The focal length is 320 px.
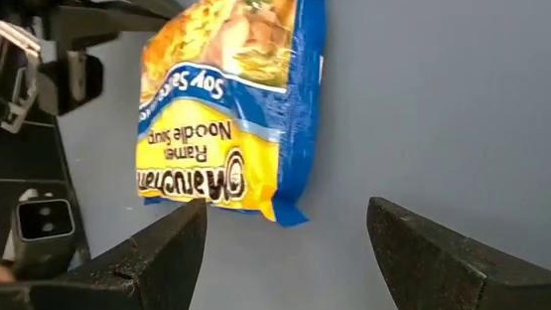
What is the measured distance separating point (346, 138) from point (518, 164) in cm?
5.8

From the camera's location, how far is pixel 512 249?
9.9 cm

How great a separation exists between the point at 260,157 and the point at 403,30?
74 mm

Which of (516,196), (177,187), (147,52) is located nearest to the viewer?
(516,196)

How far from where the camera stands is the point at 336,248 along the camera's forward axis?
0.450 ft

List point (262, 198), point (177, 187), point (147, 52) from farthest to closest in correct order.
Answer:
point (147, 52) → point (177, 187) → point (262, 198)

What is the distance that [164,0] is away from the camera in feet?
0.670

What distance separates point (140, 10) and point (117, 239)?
0.177 meters

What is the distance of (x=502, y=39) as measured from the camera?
10.5 cm

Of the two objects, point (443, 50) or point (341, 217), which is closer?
point (443, 50)

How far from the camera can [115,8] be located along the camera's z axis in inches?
8.15

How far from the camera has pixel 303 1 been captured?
0.135 metres

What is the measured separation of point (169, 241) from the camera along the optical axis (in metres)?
0.073

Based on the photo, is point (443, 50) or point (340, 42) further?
point (340, 42)

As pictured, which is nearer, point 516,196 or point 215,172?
point 516,196

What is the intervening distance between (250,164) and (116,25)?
149mm

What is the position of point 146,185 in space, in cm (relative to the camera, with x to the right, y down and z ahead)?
(-7.5, 1.8, 18.5)

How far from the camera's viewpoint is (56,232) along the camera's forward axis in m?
0.289

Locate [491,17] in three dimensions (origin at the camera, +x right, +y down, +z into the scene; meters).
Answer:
(0.070, -0.044, 0.107)

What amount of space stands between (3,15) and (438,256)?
10.37 inches

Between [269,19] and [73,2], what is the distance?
14.7 cm

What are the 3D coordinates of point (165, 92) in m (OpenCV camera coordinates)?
(-0.059, -0.033, 0.171)

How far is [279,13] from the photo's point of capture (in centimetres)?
13.7
